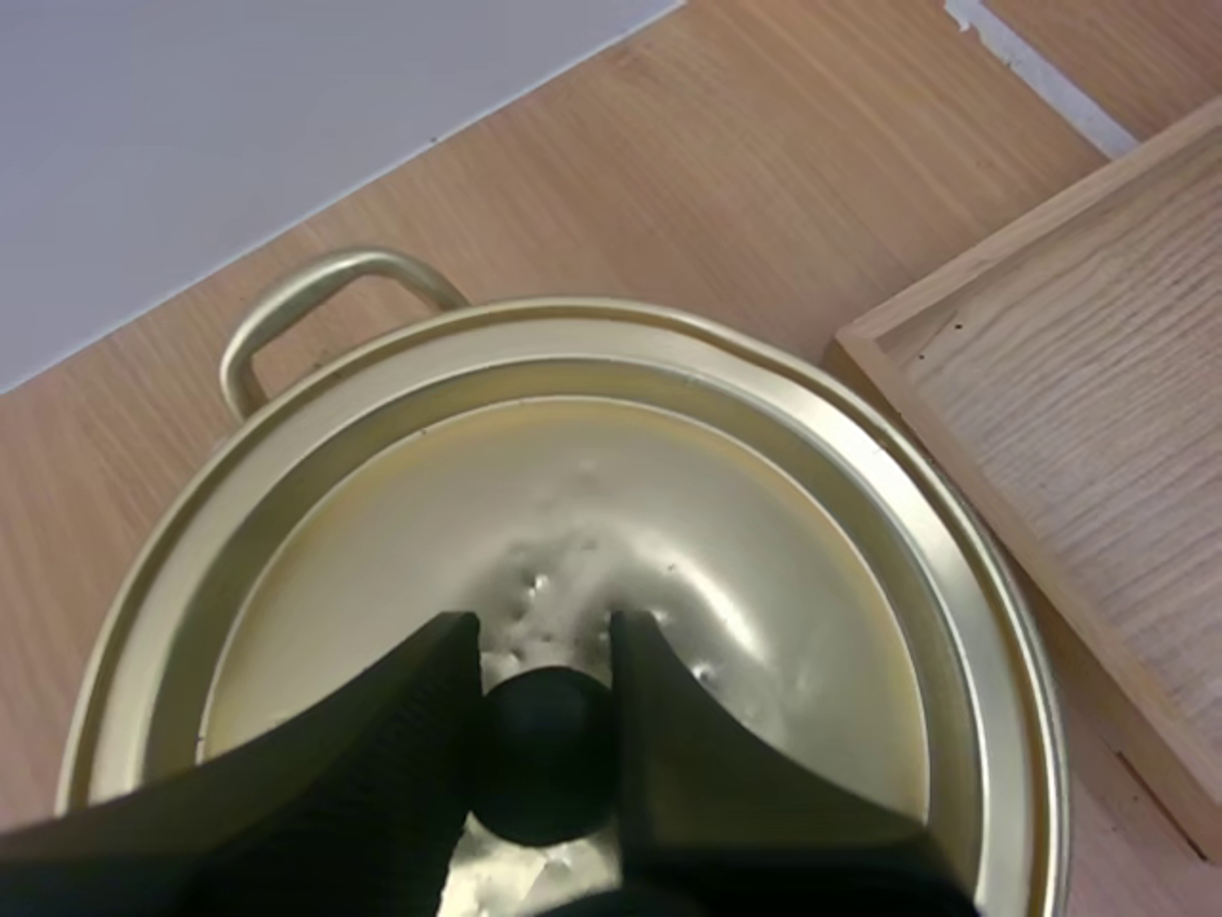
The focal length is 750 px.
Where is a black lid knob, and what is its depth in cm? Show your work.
Position in the image: (548, 749)
Opposite edges: (543, 667), (543, 847)
Apparent size = 847 - 667 = 180 px
Actual size ~ 2.6 cm
Depth = focal length * actual size / apparent size = 750 * 2.6 / 180 = 10.8 cm
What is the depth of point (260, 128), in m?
0.23
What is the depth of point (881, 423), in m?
0.14
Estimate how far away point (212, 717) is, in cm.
13.6
